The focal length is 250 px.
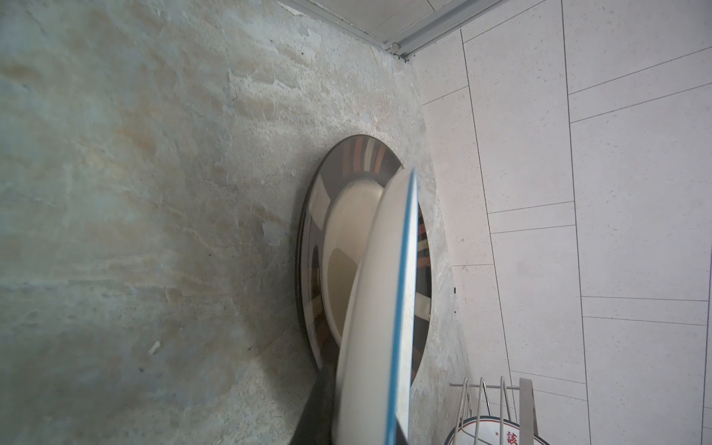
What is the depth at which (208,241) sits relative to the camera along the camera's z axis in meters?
0.128

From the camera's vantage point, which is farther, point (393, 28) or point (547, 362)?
point (547, 362)

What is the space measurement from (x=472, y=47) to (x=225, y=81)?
432 millimetres

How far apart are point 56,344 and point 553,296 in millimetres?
612

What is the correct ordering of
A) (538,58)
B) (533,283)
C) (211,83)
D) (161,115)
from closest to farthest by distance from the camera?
(161,115) < (211,83) < (538,58) < (533,283)

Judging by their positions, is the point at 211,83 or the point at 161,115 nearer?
the point at 161,115

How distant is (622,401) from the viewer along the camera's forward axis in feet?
1.462

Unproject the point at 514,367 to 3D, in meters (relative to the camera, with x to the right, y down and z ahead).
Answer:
(0.370, 0.263, 0.534)

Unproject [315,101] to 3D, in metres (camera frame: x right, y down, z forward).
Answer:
(-0.024, -0.104, 0.204)

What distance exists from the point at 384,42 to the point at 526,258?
1.446 ft

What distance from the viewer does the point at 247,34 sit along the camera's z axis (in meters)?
0.158

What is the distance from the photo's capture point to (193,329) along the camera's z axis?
12.0 centimetres

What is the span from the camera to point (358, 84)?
263mm

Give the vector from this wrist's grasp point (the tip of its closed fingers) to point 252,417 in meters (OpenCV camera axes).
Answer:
(-0.050, 0.044, 0.045)

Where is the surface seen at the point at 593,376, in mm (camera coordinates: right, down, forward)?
(465, 241, 459)

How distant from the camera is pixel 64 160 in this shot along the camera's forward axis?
0.091 metres

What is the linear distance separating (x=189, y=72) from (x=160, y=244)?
8.4 cm

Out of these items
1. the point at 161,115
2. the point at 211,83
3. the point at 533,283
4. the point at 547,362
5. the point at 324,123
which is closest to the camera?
the point at 161,115

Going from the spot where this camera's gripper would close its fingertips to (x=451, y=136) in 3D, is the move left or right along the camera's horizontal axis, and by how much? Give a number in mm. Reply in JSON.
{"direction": "right", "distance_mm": 200}

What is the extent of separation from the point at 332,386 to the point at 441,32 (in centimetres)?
51.3

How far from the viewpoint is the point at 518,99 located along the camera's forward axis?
0.393 metres

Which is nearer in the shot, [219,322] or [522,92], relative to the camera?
[219,322]

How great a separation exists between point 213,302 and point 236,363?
34mm

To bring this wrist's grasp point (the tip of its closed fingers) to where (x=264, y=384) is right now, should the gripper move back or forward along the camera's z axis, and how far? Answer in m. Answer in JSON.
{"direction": "forward", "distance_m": 0.053}

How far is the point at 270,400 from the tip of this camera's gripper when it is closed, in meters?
0.080

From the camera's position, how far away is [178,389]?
0.369ft

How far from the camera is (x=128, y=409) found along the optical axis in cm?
9.8
